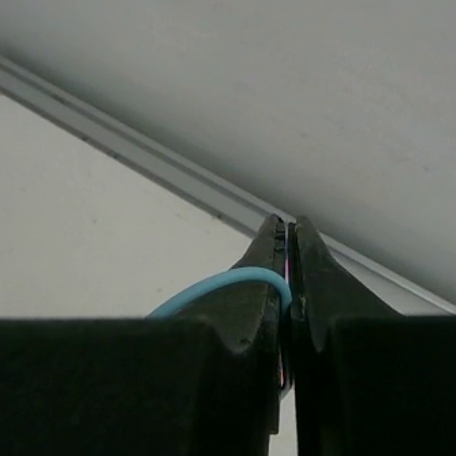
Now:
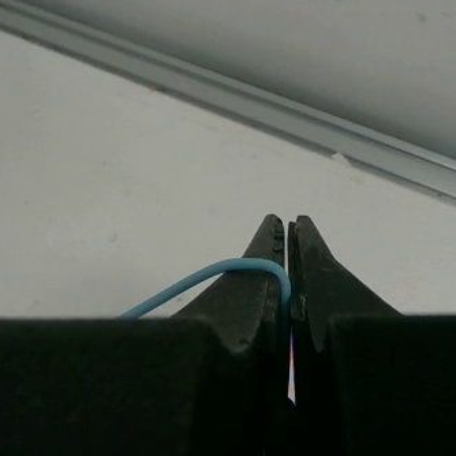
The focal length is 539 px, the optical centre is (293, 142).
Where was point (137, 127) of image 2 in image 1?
[193, 254]
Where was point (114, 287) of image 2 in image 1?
hidden
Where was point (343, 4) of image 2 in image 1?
[431, 174]
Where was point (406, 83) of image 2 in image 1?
out of view
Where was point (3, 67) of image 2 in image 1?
[59, 167]
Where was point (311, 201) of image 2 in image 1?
hidden
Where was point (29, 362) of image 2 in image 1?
on the gripper
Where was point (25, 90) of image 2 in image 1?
[79, 196]
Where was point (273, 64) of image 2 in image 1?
[335, 209]
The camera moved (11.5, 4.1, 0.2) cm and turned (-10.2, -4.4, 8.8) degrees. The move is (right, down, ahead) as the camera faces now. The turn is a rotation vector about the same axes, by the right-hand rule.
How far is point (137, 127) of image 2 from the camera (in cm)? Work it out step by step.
In image 1: (193, 254)
Lens distortion: small
Without the rotation = (193, 254) rotated by (10.2, 4.4, -8.8) degrees = (247, 166)
Disparity in x = 247 - 137 = 110 px
Pixels from centre = 247 - 293 = -46 px
Depth = (focal length × move right - pixels from centre × move ahead) / disparity = (539 × 11.5 - (-46) × 0.2) / 110 = (6198.5 - (-9.2)) / 110 = 6207.7 / 110 = 56.4 cm
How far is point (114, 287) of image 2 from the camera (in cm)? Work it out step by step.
In image 1: hidden, so can't triangulate
Depth ≈ 47.0 cm
